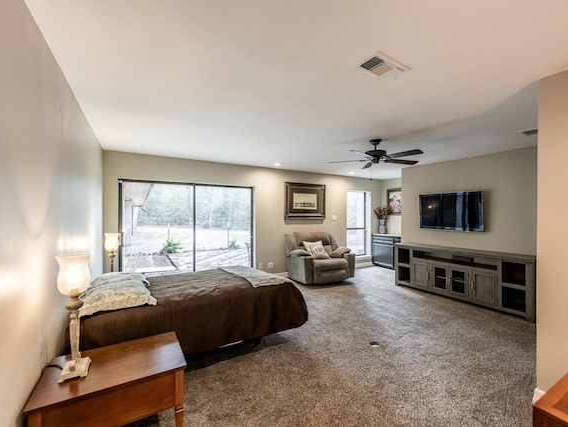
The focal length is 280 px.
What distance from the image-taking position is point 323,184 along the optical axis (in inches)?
274

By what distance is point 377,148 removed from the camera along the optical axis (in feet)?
14.5

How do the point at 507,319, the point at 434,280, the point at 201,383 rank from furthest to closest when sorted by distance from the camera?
the point at 434,280 > the point at 507,319 > the point at 201,383

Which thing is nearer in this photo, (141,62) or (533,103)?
(141,62)

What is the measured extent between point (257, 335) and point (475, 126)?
11.3 feet

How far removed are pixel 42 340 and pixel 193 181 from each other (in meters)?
3.97

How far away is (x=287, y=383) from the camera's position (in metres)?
2.38

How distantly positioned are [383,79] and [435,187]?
408 cm

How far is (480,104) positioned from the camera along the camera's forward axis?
263 centimetres

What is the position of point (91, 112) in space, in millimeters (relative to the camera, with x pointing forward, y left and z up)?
(2988, 1996, 1047)

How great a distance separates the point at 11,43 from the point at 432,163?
6.02m

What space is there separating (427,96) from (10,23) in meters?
2.78

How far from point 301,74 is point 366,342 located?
2.78 m

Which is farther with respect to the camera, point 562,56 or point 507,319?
point 507,319

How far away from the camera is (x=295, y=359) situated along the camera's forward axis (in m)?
2.77

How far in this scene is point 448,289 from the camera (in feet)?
15.5

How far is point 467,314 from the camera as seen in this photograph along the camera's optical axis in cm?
396

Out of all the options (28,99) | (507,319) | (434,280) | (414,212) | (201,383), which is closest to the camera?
(28,99)

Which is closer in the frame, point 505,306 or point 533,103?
point 533,103

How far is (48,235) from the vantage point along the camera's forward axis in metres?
1.77

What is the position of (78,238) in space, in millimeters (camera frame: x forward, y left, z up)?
(2712, 1931, -236)

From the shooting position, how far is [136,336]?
2273mm

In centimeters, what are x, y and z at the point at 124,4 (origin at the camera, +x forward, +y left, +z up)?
(146, 81, 106)
